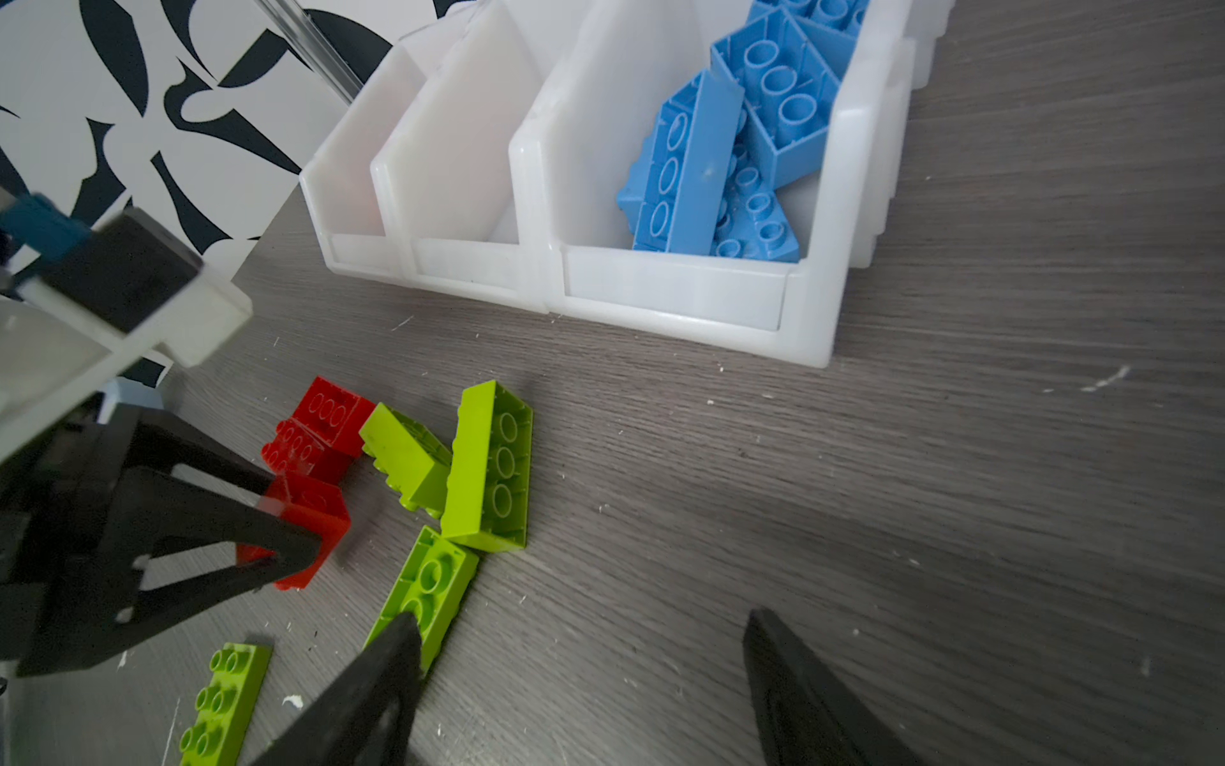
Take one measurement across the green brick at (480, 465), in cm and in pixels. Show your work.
Real size ≈ 3.6 cm
Opposite edges: (451, 463), (530, 469)
Apparent size = √((530 - 451)² + (469 - 463)²) = 79 px
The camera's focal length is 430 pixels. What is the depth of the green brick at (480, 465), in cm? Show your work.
Distance from the camera = focal length · real size / apparent size = 430 · 3.6 / 79 = 19.6 cm
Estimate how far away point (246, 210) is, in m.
0.618
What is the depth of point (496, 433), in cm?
19.1
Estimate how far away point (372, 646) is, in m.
0.074
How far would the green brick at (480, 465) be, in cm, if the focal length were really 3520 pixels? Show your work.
Distance from the camera = focal length · real size / apparent size = 3520 · 3.6 / 79 = 160.4 cm
